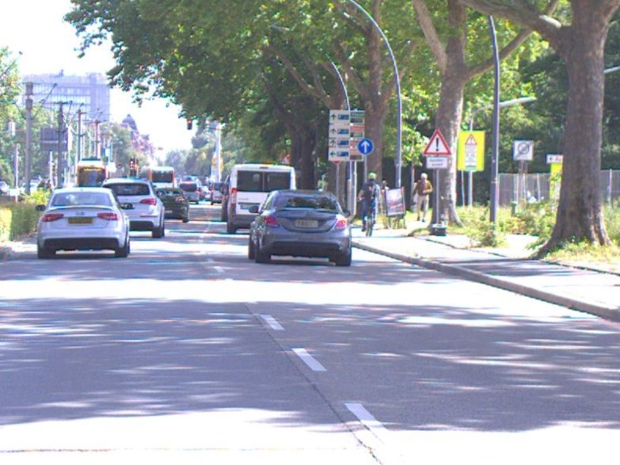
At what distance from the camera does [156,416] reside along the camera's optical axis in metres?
18.0

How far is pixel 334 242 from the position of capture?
50.4 m

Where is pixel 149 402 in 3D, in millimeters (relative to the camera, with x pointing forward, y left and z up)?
(18876, 1119, -1179)

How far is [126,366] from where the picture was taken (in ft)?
74.4

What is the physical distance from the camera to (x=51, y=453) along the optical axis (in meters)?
15.6

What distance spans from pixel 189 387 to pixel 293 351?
15.7 ft

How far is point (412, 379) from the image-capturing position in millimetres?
21623

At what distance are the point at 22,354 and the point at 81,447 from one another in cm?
845

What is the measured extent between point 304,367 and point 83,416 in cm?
466

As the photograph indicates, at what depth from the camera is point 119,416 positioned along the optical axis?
705 inches

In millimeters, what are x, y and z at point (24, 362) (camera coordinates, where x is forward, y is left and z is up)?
(23199, 2449, -1111)

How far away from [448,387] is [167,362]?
320 centimetres

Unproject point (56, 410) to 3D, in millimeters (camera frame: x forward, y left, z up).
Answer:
(18214, 1706, -1194)

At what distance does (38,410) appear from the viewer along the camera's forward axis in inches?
720

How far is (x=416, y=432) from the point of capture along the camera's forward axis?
55.5ft

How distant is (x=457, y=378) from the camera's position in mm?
21482
